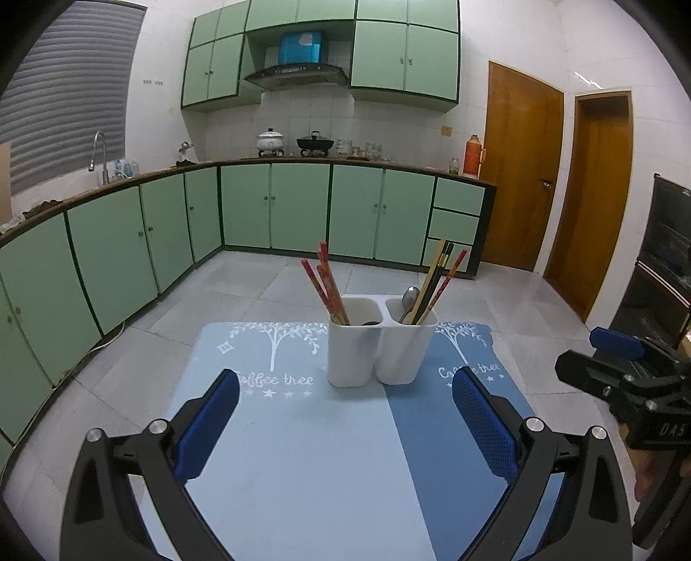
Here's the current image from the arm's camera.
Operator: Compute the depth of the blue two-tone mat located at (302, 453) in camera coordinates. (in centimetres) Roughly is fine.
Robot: Roughly 28 cm.
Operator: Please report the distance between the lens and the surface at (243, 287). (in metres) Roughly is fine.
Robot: Roughly 1.62 m.
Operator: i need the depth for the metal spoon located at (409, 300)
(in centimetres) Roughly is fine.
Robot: Roughly 39 cm.
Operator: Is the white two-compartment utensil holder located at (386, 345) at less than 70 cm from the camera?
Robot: Yes.
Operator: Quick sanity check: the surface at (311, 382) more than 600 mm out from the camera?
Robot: No.
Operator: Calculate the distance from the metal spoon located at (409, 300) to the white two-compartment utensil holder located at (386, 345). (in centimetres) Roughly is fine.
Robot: Roughly 8 cm.
